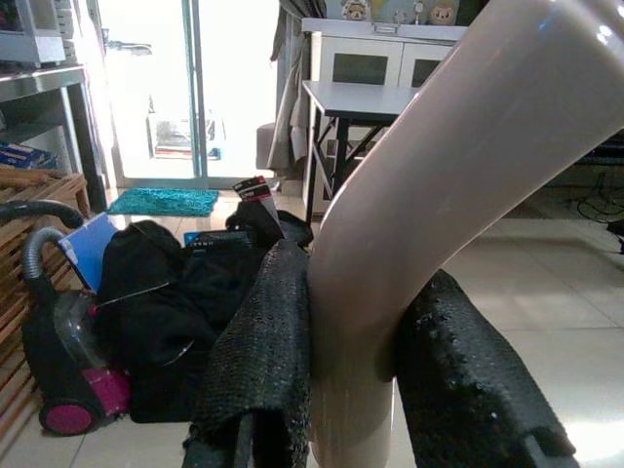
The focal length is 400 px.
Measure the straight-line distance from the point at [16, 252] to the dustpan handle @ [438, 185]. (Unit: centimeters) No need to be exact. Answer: Around 97 cm, point to point.
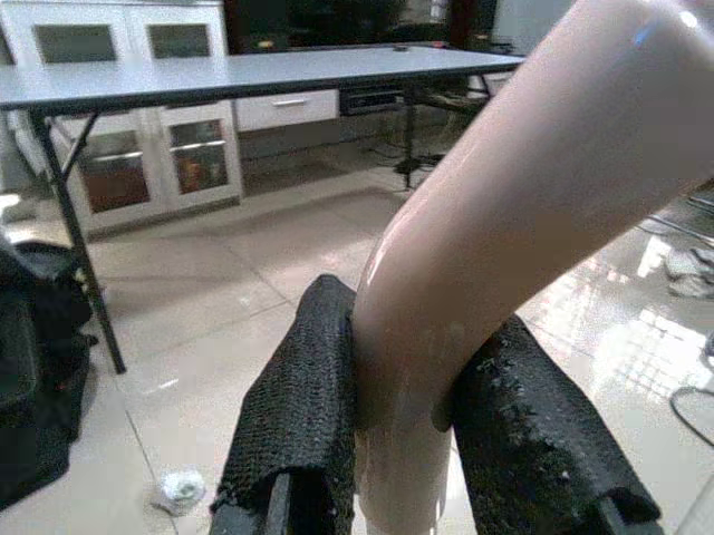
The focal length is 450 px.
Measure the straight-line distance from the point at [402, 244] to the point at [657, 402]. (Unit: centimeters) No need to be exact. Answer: Around 120 cm, point to point.
